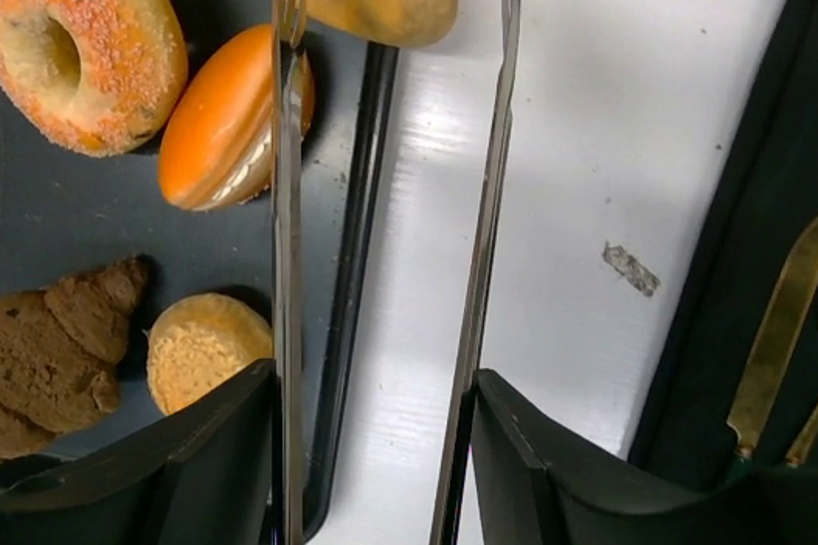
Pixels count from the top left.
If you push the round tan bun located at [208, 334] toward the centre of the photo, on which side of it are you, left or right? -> left
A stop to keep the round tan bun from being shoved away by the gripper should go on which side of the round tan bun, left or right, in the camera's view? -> left
